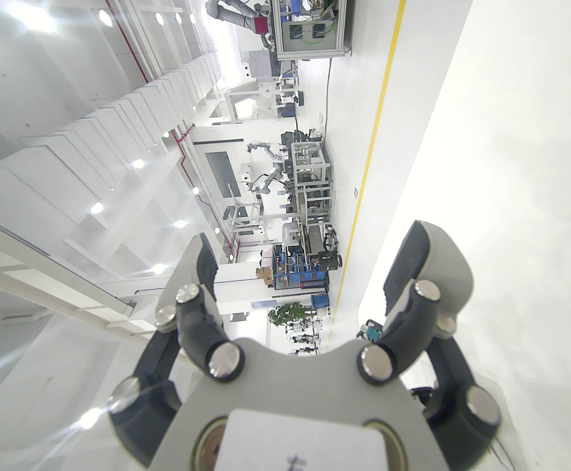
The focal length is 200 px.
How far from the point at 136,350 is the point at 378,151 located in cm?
964.1

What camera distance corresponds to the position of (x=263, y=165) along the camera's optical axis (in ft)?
28.327

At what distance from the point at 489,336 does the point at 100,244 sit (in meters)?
8.444

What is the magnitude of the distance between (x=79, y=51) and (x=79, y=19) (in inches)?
30.32

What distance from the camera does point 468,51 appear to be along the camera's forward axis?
238 mm

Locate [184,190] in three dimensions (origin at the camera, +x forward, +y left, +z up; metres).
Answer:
(8.632, 5.178, 1.323)

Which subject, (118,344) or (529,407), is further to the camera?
(118,344)

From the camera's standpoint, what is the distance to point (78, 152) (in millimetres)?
4264

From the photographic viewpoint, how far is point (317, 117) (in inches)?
212.28

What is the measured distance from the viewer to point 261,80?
7.564m

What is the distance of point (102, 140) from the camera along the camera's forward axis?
4674mm

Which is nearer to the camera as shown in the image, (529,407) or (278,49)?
(529,407)

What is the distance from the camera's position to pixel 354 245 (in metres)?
3.196

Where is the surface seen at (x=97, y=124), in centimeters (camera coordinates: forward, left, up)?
(451.1, 466.3, 219.0)

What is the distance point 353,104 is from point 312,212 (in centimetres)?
273.4

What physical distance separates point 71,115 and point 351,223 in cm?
692.3

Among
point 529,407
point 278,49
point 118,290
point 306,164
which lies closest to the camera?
point 529,407

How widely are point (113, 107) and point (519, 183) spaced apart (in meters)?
7.151

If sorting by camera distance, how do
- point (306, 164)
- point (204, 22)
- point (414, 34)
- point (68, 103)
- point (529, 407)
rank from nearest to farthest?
point (529, 407)
point (414, 34)
point (306, 164)
point (68, 103)
point (204, 22)

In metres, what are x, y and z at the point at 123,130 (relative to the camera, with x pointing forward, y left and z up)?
(5.095, 4.587, 2.323)

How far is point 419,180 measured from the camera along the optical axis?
35.3 centimetres

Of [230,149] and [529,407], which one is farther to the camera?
[230,149]

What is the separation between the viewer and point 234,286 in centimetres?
657.6
